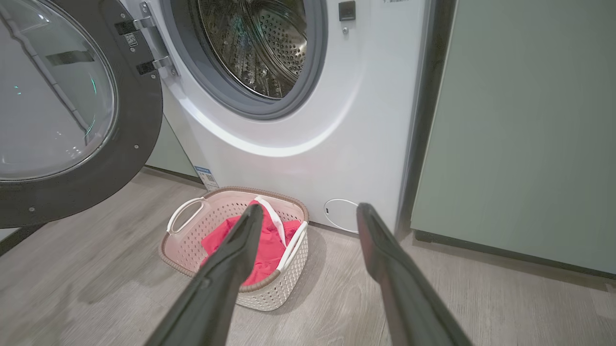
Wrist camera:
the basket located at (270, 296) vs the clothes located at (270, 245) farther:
clothes
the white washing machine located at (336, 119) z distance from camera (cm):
42
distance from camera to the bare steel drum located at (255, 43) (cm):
76
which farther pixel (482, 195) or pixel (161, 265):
pixel (161, 265)
